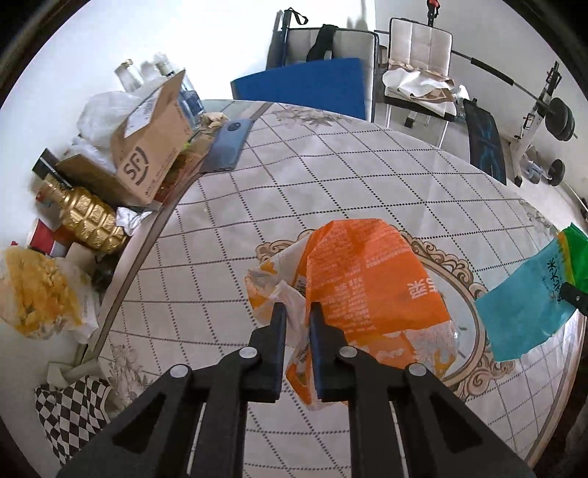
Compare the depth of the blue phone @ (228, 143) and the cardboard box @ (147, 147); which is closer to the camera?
cardboard box
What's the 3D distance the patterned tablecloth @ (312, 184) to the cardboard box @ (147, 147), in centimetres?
25.8
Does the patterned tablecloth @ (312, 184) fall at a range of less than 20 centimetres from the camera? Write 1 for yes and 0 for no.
0
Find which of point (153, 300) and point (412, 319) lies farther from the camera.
point (153, 300)
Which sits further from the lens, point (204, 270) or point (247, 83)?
point (247, 83)
